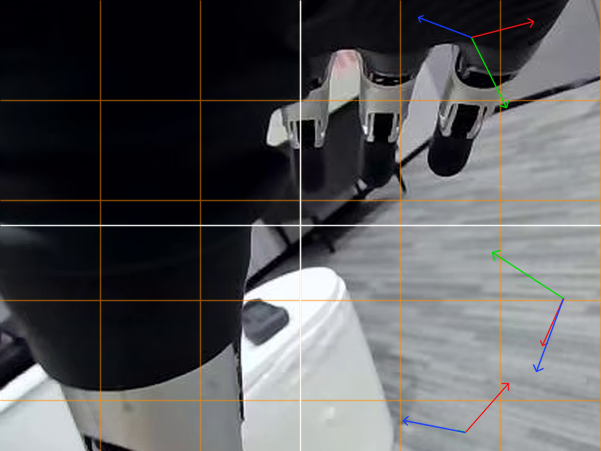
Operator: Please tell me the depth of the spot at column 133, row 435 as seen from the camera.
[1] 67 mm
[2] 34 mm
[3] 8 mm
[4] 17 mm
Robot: 1
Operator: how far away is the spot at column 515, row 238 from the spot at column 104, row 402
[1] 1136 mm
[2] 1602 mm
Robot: 2
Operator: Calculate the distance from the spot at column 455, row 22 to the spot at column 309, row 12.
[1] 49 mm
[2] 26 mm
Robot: 2
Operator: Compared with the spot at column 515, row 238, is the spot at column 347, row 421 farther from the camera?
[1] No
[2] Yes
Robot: 1
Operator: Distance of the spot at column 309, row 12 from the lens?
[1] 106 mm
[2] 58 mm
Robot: 2
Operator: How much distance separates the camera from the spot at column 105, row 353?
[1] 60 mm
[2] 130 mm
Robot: 1
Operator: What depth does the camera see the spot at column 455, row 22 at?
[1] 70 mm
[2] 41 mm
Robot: 1
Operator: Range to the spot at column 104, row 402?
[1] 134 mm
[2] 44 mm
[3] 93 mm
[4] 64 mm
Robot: 4
